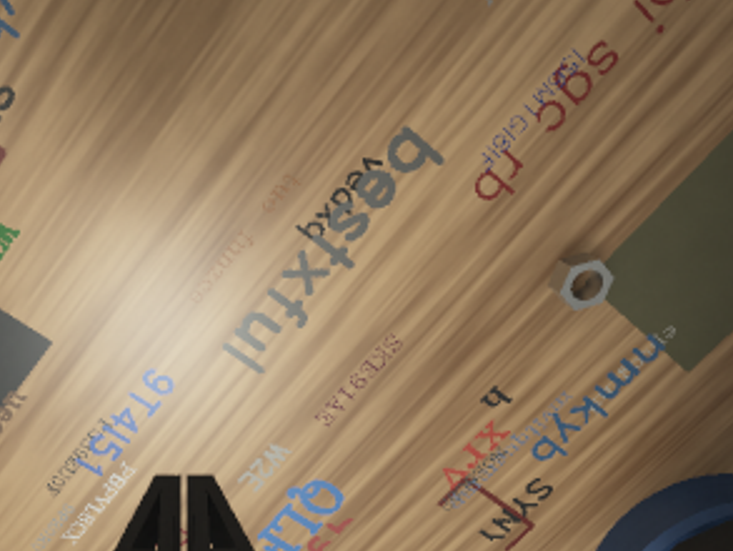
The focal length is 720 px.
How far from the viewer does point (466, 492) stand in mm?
286

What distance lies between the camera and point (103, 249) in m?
0.219

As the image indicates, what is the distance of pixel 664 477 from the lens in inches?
12.10

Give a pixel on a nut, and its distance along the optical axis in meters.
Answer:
(589,291), 0.265 meters

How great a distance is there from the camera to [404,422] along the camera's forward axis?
26.9 cm

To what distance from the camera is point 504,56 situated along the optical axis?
23.5cm

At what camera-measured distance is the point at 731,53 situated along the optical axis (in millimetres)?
255

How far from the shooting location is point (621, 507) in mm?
307

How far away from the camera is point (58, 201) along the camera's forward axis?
0.210m
